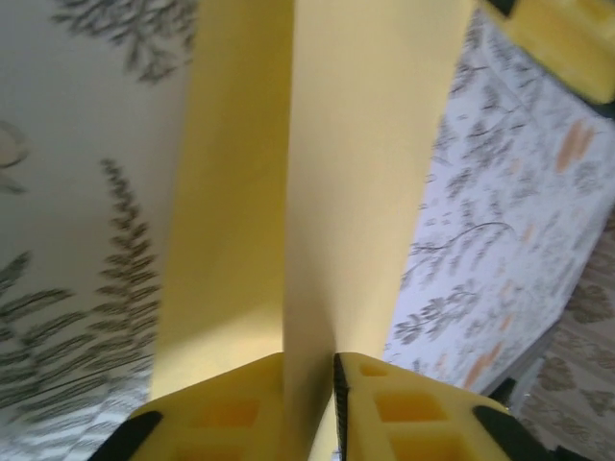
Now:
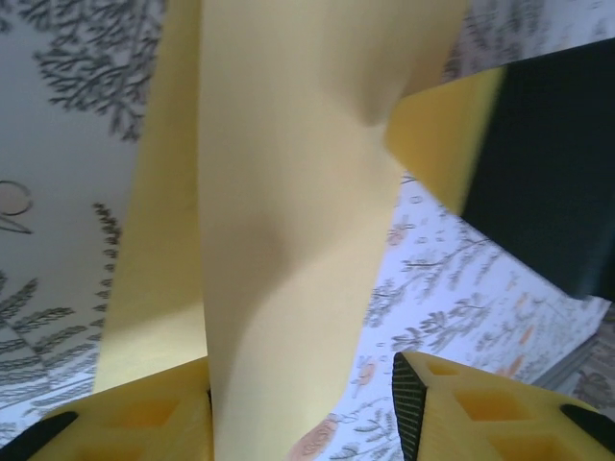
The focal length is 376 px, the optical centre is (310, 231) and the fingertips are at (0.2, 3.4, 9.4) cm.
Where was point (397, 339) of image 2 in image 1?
[401, 326]
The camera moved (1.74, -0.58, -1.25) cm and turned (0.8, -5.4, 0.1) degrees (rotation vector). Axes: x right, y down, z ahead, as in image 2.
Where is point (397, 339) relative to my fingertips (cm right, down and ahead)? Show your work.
In image 1: (401, 326)
Lens distortion: small
Corrected for the turn = (401, 326) rotated by (-0.8, 5.4, -0.1) degrees = (440, 334)
Disparity in x = 440 - 397 = 43 px
Pixels from centre = 440 - 310 = 130 px
Depth = (focal length * move right - pixels from centre * move ahead) / disparity = (376 * 1.74 - 130 * (-1.25)) / 43 = (654.24 - (-162.5)) / 43 = 816.74 / 43 = 19.0 cm
Right of the camera = (x - centre x) * depth / focal length = (397 - 310) * 19.0 / 376 = 4.4 cm
Down from the camera = (y - centre y) * depth / focal length = (339 - 231) * 19.0 / 376 = 5.5 cm
Offset = (right, down, depth) - fingertips = (4.4, 5.5, 19.0) - (0.2, 3.4, 9.4) = (4.2, 2.1, 9.6) cm
Between the fingers? no
